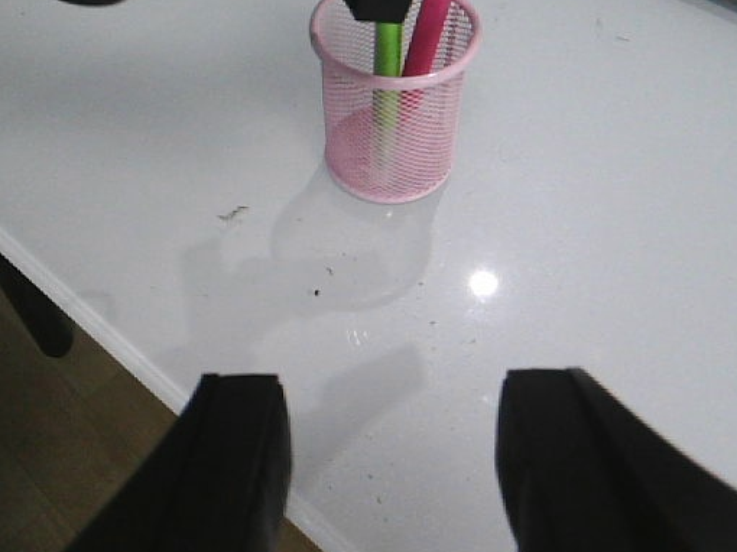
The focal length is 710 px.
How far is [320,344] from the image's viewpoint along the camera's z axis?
0.377 m

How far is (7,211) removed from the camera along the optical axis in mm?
423

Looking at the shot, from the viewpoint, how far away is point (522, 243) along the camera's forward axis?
1.354ft

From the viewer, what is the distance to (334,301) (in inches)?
15.40

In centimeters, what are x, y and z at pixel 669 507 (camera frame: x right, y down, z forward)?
(3.2, 2.5, 7.8)

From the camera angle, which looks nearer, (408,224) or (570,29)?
(408,224)

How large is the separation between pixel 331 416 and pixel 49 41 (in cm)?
35.1

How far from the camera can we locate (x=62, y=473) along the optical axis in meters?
1.180

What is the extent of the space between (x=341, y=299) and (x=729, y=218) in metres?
0.237

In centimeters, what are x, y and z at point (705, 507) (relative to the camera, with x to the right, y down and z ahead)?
(3.6, 2.5, 7.8)

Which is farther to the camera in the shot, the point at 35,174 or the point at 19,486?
the point at 19,486

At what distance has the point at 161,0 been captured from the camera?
533 millimetres

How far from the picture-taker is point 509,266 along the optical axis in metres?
0.404

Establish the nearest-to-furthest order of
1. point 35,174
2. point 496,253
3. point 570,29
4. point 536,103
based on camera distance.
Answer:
point 496,253 → point 35,174 → point 536,103 → point 570,29

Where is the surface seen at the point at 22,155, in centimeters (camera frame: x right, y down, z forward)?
(-21.6, -7.6, 44.7)

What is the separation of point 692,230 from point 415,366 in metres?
0.189

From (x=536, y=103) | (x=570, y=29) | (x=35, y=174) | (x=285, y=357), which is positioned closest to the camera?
(x=285, y=357)

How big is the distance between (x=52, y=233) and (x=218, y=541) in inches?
14.90

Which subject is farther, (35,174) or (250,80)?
(250,80)

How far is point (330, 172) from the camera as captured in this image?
0.439 metres

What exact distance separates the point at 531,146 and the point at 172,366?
257 mm

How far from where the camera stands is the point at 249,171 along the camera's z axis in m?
0.442

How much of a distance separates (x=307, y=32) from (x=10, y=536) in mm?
978
